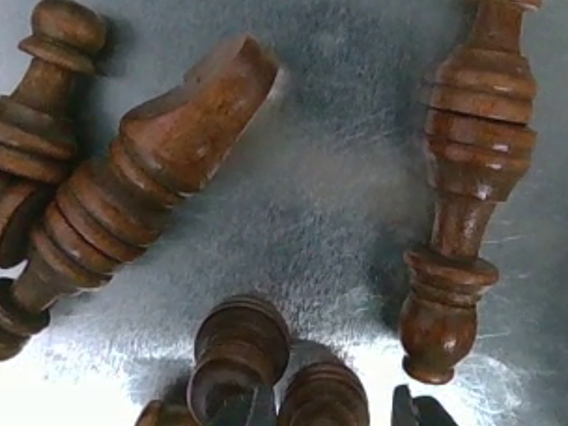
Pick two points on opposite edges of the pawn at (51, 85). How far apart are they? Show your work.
Physical span ≈ 2.7 cm
Edge pixels: (9, 172), (90, 9)
Span in the image = √((90 - 9)² + (172 - 9)²) = 182 px
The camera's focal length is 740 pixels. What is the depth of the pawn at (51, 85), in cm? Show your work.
Distance = focal length · physical span / span in the image = 740 · 2.7 / 182 = 11.0 cm
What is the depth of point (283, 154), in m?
0.12
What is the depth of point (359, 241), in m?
0.12
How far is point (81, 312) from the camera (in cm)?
12.5
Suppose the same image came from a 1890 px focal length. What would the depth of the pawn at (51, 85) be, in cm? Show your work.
Distance = focal length · physical span / span in the image = 1890 · 2.7 / 182 = 28.0 cm
